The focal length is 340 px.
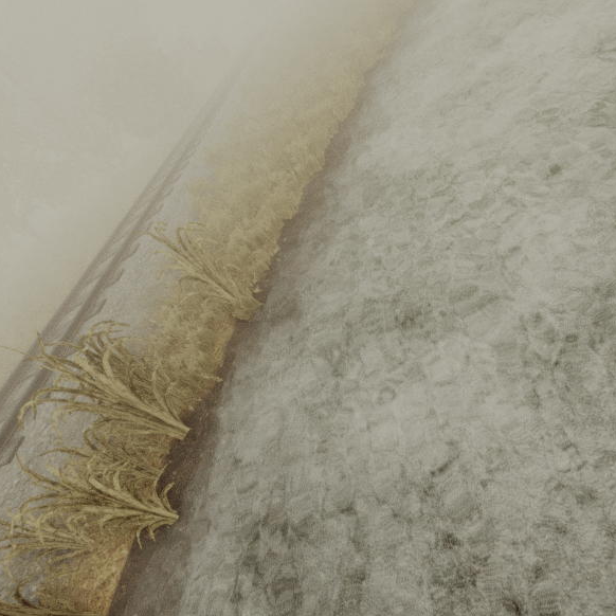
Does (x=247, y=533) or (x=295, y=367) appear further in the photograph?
(x=295, y=367)

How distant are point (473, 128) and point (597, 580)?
17.8 feet

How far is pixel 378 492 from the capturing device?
278 centimetres

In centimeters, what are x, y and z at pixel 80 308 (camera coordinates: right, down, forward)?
(-478, 1, 728)

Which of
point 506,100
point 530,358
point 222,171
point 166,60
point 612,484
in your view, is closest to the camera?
point 612,484

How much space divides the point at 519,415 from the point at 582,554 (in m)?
0.86

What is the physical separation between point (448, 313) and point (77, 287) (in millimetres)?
9396

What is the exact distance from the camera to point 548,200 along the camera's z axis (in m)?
3.56

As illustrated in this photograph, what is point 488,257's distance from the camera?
11.6 feet

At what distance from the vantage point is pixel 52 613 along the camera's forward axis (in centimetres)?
312

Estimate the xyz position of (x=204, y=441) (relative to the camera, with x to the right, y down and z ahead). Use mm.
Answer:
(-1236, 1608, 4129)

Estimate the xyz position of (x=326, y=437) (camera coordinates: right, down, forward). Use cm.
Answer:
(19, 127, 333)

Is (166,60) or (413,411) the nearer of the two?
(413,411)

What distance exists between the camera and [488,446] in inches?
100

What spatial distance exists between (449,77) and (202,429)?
764cm

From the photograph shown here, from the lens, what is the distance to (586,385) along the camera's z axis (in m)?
2.43

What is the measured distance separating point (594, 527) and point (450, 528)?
2.75 ft

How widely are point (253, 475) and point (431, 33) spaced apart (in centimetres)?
1075

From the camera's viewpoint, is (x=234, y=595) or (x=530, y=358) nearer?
(x=530, y=358)

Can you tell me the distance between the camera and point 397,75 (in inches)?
316

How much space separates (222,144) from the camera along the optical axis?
11.9 metres

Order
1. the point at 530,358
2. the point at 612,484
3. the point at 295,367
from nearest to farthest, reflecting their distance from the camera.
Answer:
the point at 612,484
the point at 530,358
the point at 295,367

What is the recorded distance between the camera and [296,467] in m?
3.31
